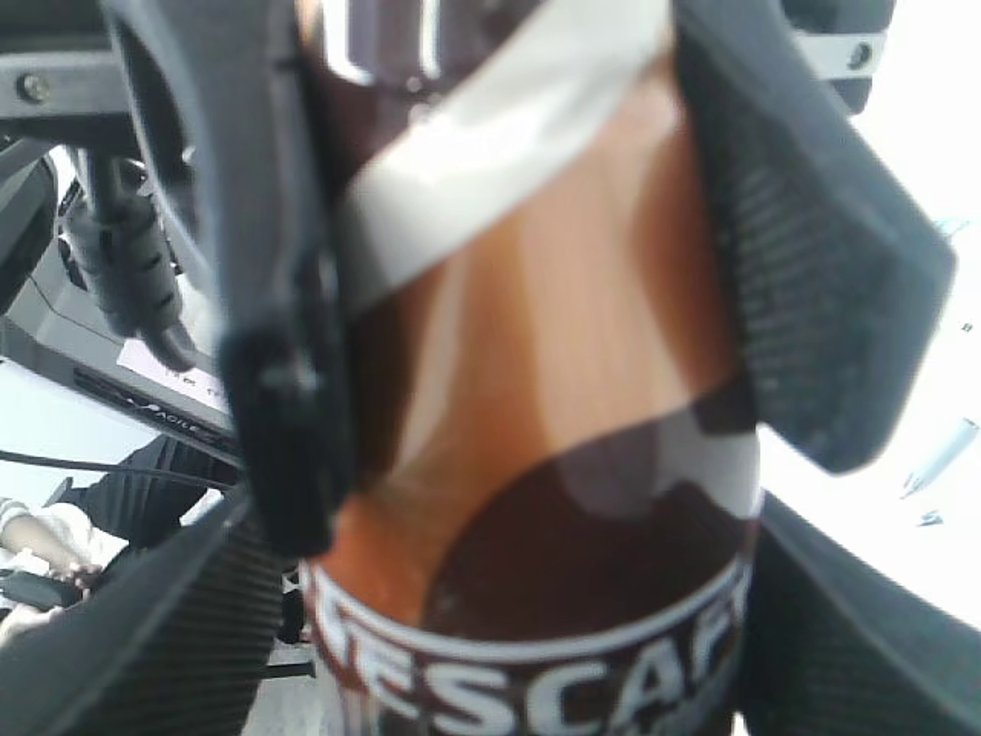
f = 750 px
distance from camera to the coffee bottle? Use millimetres. Its depth is about 76 mm.
how much do we shift the wrist sideways to center the fingers on the coffee bottle
Use millimetres. Approximately 4 mm to the right.
